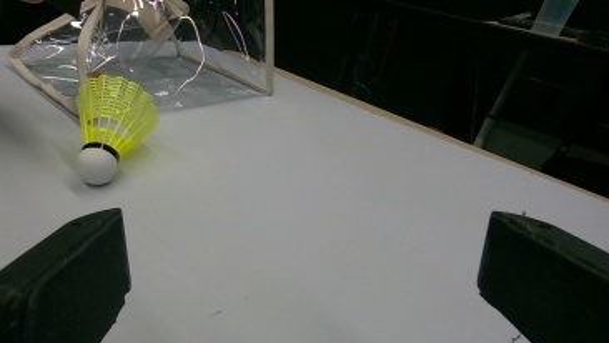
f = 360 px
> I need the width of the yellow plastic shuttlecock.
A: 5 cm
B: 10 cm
A: 5 cm
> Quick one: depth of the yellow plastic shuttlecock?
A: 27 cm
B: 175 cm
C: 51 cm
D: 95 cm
A: 27 cm
